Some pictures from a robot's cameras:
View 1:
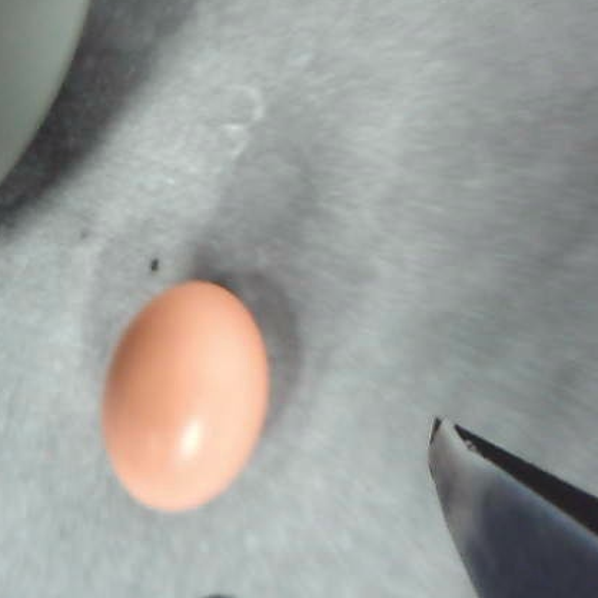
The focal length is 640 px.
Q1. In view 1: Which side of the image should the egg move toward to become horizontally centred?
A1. right

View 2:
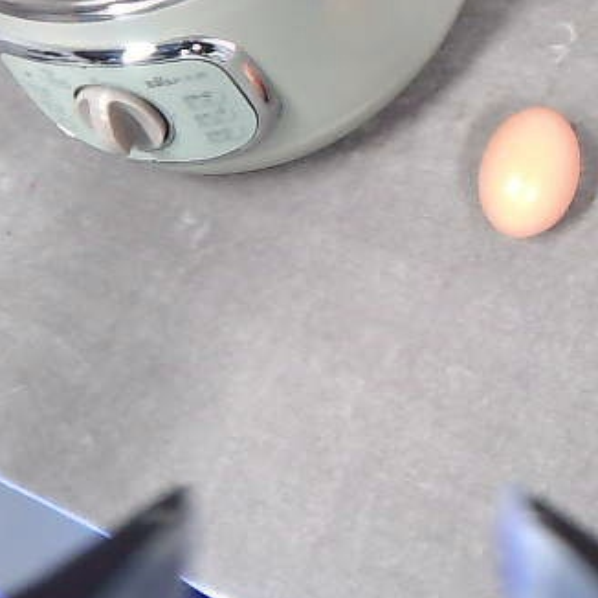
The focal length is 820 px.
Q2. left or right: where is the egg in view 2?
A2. right

